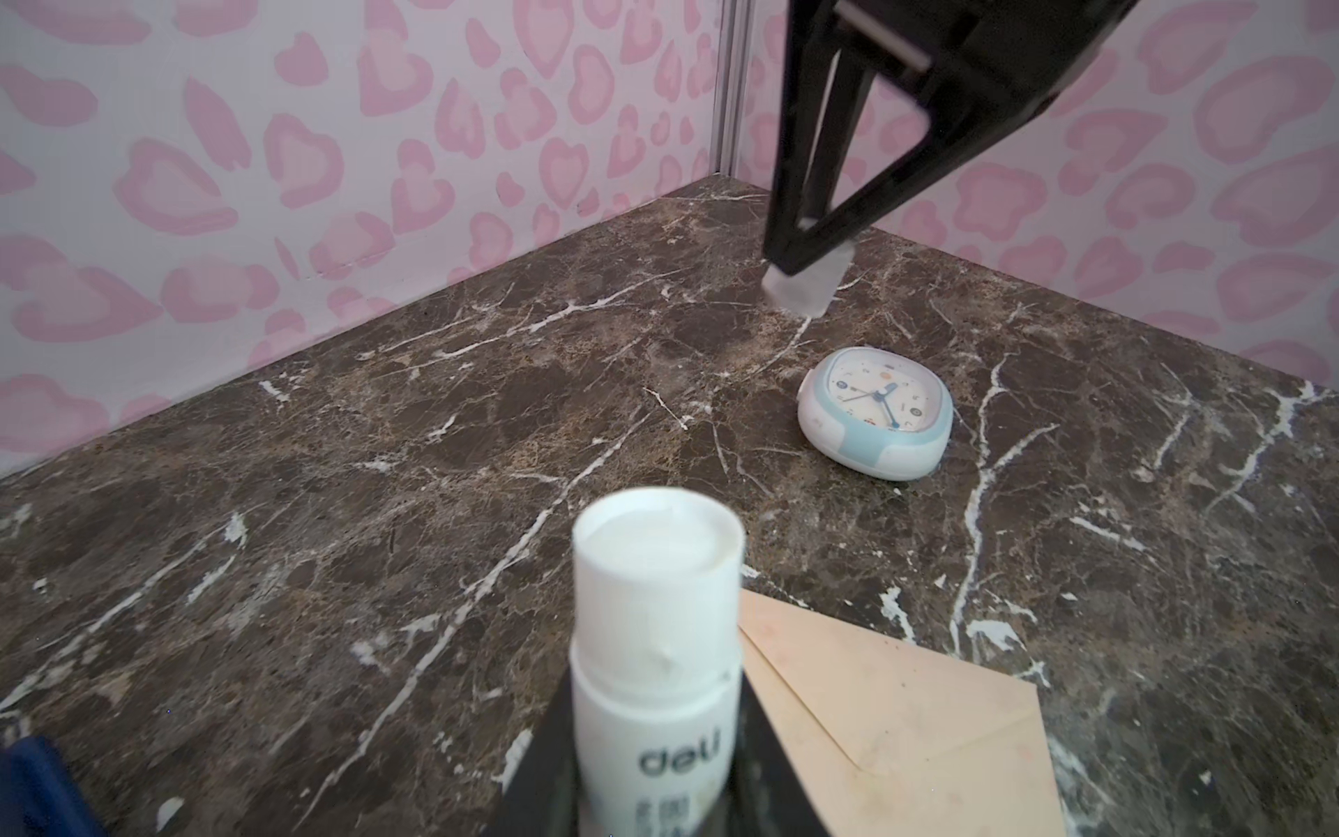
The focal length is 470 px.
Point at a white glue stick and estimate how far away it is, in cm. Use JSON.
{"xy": [657, 669], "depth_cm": 5.7}
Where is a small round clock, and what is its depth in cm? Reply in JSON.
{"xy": [876, 405], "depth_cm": 32.8}
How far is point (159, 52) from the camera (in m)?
0.31
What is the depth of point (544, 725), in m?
0.07
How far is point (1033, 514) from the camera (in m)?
0.30
